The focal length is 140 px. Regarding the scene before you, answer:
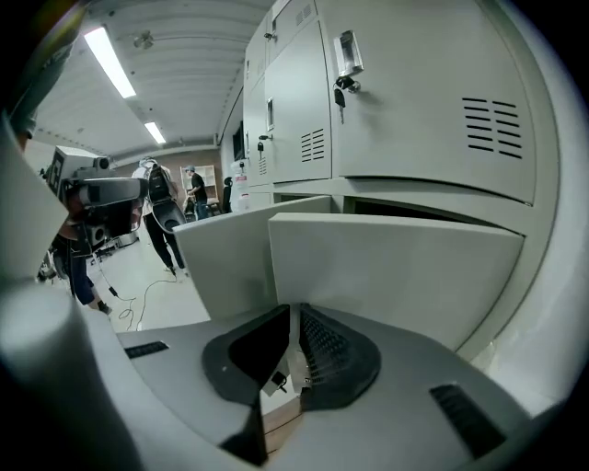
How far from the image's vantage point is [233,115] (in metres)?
2.285

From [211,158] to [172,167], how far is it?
4.110 feet

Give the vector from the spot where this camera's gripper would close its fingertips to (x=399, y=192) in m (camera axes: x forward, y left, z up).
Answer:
(0.050, -0.146, 0.112)

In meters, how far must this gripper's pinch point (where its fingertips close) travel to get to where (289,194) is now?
0.345

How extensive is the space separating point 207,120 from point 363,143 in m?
4.342

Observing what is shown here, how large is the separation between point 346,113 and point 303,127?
0.128 metres

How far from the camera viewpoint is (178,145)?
302.6 centimetres

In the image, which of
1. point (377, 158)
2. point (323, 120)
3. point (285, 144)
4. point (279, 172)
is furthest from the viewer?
point (279, 172)

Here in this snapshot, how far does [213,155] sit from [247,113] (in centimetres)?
451.9

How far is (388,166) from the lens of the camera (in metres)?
0.151

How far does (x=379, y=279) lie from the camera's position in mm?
88

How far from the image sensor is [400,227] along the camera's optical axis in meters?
0.075

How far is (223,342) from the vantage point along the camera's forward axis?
5.4cm

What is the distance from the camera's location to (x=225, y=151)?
10.867 feet

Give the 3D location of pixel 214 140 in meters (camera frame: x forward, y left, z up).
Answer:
(3.554, 2.560, 3.084)

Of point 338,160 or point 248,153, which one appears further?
point 248,153

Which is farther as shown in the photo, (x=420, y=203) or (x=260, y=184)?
(x=260, y=184)

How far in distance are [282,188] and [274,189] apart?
0.052 m

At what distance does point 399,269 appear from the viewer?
0.080 meters

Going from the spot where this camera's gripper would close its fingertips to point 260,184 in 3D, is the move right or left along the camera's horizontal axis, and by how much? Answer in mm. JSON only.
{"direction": "left", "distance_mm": 134}

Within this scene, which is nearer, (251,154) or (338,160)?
(338,160)

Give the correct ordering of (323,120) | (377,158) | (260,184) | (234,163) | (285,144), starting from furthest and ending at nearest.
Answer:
(234,163), (260,184), (285,144), (323,120), (377,158)

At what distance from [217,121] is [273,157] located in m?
4.140

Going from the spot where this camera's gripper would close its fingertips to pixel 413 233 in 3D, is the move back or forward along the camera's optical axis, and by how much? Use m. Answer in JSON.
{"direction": "back", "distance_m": 0.034}

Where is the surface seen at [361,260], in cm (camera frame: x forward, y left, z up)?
(9.1, -4.6, -1.6)

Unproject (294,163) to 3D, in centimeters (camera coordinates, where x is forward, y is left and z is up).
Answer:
(32.4, 0.3, 18.4)

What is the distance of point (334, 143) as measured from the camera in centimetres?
22.1
